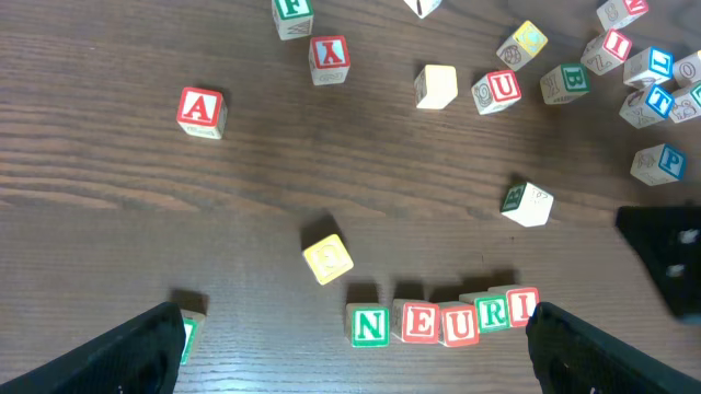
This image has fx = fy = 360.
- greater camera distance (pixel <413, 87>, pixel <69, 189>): pixel <413, 87>
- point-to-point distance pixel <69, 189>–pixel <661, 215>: 411mm
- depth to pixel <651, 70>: 373mm
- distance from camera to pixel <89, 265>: 273mm
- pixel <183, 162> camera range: 298mm
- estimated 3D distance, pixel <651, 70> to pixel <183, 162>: 477mm
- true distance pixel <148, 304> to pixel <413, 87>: 302mm
